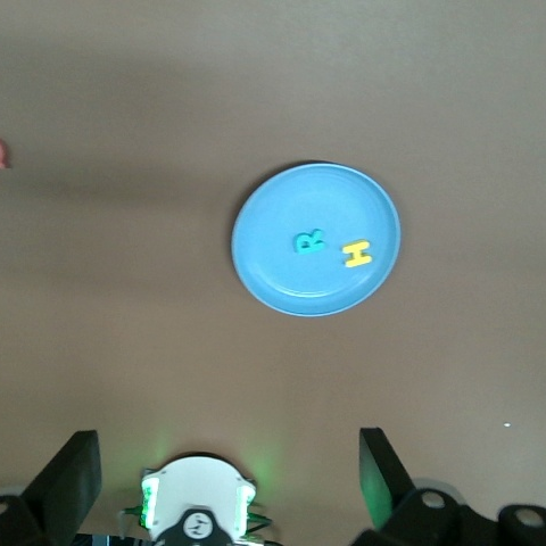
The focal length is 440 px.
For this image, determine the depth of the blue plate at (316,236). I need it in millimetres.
528

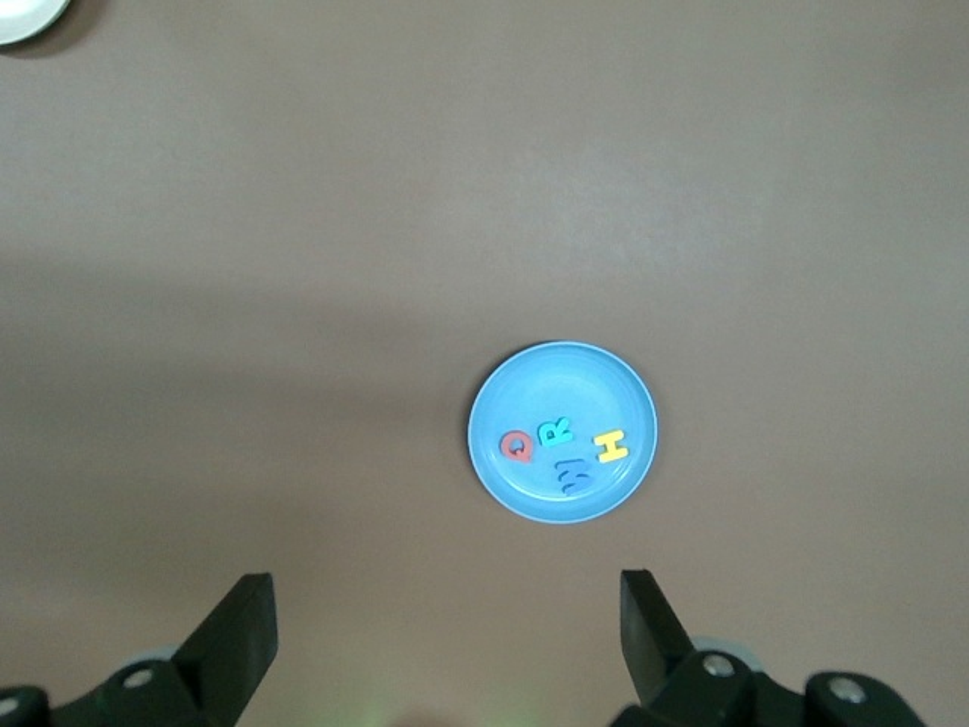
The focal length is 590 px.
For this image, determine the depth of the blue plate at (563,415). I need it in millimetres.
627

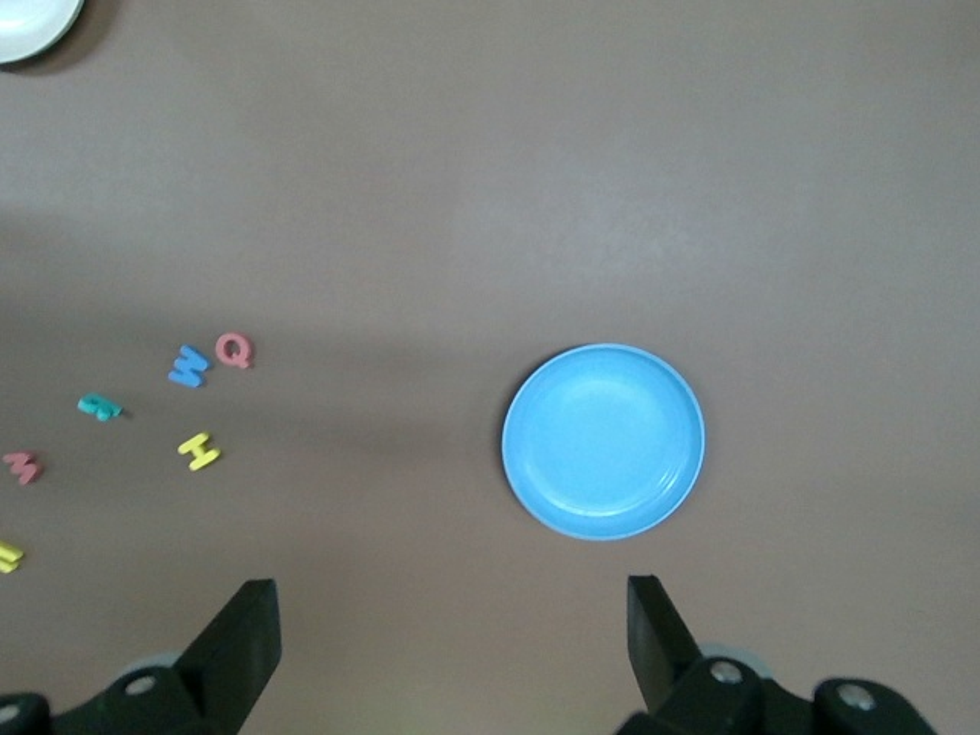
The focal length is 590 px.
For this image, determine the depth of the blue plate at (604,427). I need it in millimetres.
595

